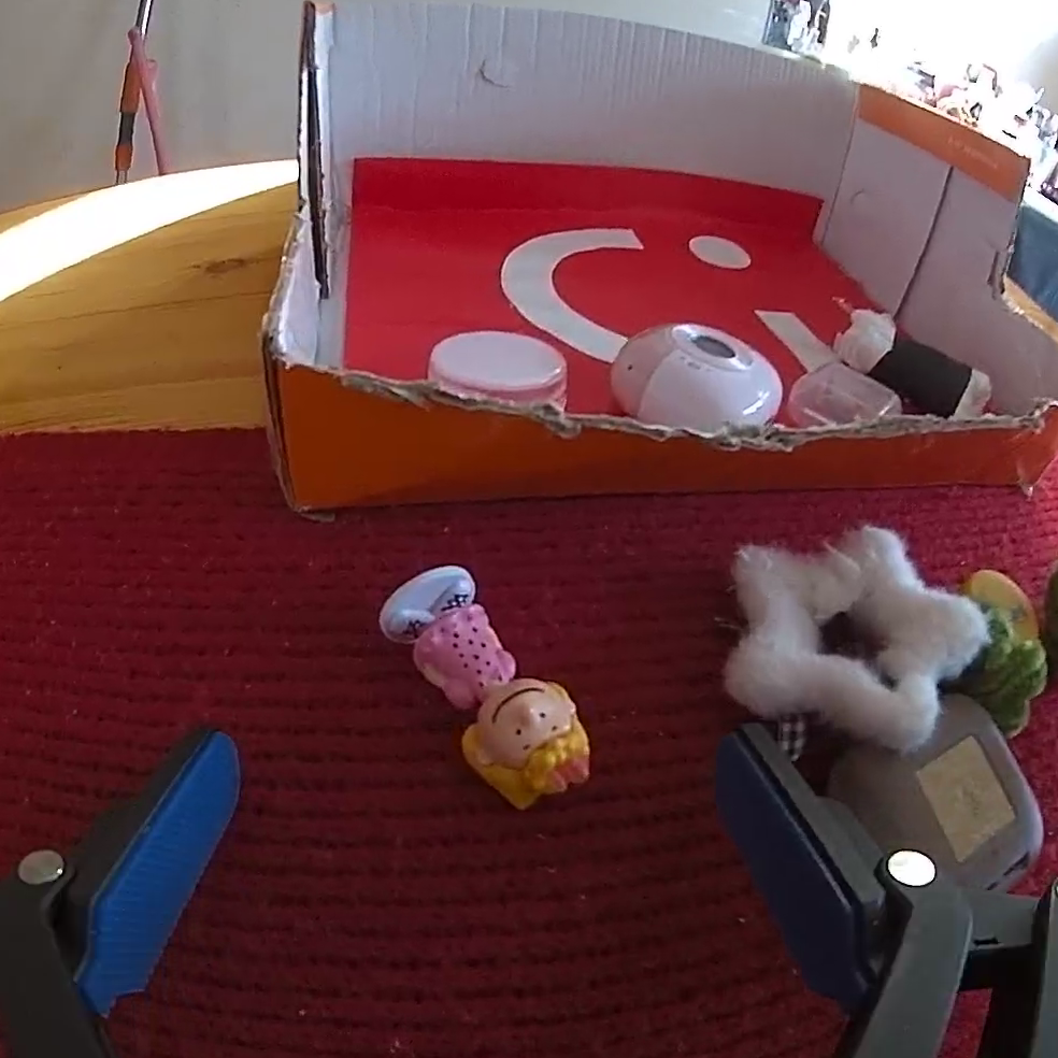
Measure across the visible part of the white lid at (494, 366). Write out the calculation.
Physical span ~ 3.8 cm
Edge pixels: (429, 358), (565, 375)
Apparent span = sqrt((565 - 429)**2 + (375 - 358)**2) = 137 px
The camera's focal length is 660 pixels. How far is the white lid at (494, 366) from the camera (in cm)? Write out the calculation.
Distance from the camera = focal length * physical span / apparent span = 660 * 3.8 / 137 = 18.3 cm
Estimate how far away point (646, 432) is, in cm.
12.7
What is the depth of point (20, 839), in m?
0.103
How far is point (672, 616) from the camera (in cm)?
15.0
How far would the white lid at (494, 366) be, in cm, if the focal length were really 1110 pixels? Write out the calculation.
Distance from the camera = focal length * physical span / apparent span = 1110 * 3.8 / 137 = 30.8 cm
